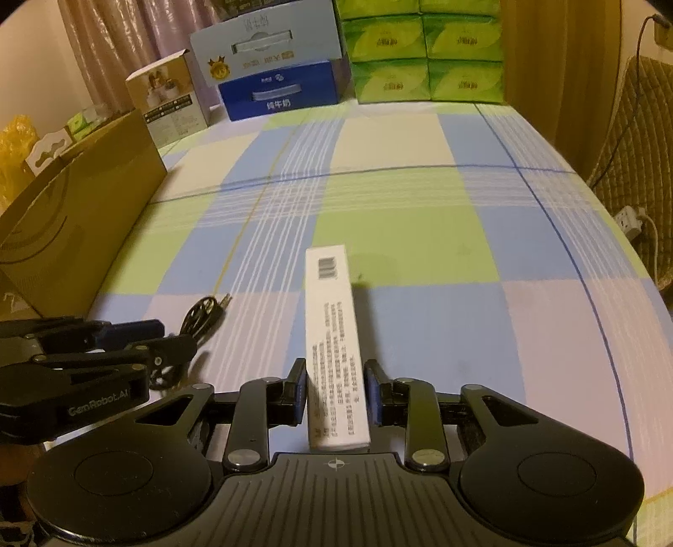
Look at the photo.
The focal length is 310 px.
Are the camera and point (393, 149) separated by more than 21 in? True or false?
False.
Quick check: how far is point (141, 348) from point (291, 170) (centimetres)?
Roughly 28.5 cm in a straight line.
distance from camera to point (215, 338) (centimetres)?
Depth: 21.9 cm.
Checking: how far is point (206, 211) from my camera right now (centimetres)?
Approximately 34.2 cm.
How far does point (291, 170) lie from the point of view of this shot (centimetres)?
Somewhere near 36.4 cm.
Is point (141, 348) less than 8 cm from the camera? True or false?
False.
